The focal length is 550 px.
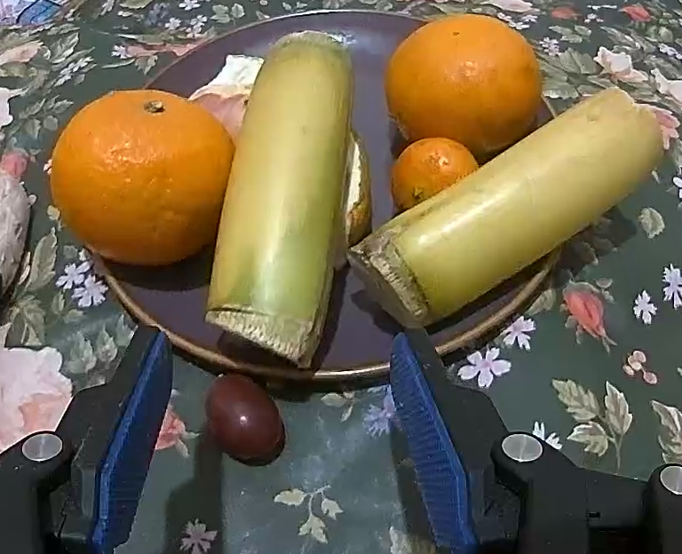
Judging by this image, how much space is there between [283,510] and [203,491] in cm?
2.4

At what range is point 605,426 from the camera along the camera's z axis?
0.154 m

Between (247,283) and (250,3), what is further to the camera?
(250,3)

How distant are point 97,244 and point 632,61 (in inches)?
12.50

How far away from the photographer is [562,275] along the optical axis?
187 mm

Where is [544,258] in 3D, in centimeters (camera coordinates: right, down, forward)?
(6.8, -0.5, 17.4)

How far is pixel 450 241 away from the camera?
154mm

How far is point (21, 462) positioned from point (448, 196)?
13.1cm

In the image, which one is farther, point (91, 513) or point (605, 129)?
point (605, 129)

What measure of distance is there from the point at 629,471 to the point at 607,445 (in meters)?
0.012

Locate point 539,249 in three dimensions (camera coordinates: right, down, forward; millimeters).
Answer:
(61, -7, 162)

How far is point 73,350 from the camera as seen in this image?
6.89 inches

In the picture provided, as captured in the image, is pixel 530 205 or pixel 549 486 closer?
pixel 549 486

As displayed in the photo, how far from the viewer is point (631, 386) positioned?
6.39 inches

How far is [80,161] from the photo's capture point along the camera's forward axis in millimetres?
159

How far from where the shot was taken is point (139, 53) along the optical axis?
288 millimetres

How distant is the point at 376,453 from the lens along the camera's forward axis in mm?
153
